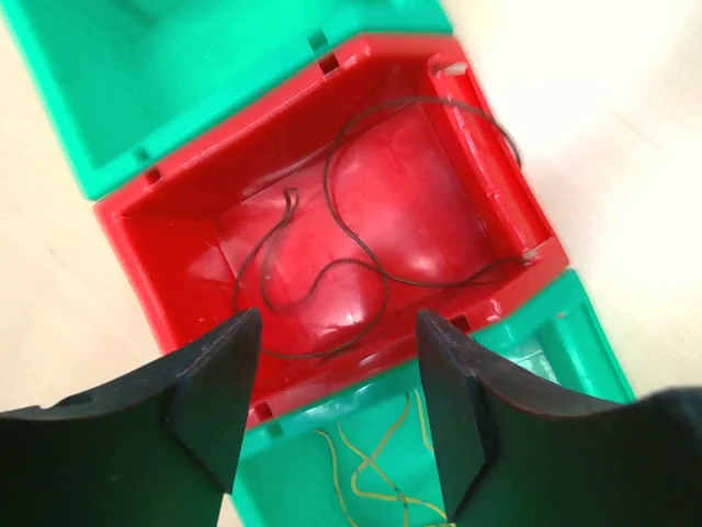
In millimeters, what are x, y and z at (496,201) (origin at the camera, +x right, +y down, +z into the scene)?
(63, -30, 190)

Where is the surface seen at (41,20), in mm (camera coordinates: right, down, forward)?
(-149, -119, 203)

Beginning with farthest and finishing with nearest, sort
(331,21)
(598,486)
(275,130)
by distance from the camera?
(275,130)
(331,21)
(598,486)

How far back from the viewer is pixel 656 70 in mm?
212

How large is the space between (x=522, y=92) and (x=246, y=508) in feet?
0.81

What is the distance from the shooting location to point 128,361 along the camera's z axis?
29.3 cm

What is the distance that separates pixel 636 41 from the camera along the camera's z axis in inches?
8.40

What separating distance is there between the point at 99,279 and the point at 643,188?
33.6 cm

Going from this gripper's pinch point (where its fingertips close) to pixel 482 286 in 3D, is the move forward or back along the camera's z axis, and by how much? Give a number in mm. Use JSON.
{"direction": "forward", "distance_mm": 48}

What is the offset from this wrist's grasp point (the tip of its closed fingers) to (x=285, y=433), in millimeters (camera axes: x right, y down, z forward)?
(-24, 54, 34)

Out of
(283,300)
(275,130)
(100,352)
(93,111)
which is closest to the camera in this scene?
(275,130)

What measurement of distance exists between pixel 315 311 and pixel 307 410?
0.08 m

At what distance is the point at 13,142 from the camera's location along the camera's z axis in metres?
0.30

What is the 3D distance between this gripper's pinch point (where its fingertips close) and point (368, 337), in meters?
0.08

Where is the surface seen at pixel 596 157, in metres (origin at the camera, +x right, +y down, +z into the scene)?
(0.125, -0.058, 0.220)

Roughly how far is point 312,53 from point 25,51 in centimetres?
14.0

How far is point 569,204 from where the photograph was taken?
225 millimetres

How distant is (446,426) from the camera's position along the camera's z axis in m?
0.10

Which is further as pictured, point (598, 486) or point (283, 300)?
point (283, 300)

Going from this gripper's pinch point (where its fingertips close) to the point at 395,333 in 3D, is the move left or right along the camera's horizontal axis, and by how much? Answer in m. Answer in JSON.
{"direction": "right", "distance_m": 0.024}

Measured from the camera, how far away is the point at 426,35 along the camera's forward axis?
191 millimetres

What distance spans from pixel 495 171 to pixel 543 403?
0.470ft

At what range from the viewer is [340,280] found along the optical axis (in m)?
0.25

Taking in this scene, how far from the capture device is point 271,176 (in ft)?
0.79

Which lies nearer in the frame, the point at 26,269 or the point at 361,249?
the point at 361,249

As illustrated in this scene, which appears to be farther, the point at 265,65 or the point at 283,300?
the point at 283,300

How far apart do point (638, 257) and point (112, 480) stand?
243 millimetres
